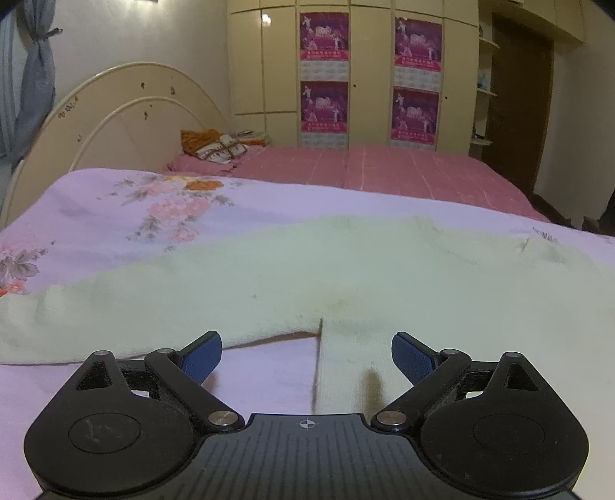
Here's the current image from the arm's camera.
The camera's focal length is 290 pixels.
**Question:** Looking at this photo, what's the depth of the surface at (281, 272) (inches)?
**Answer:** 10.2 in

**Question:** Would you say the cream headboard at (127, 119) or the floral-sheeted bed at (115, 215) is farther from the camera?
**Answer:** the cream headboard

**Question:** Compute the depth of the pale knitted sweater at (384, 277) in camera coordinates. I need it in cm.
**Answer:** 25.7 cm

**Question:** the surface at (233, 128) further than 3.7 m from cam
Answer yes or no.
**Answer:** no

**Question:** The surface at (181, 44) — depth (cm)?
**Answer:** 120.8 cm

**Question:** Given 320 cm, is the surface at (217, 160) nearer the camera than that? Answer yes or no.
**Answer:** yes

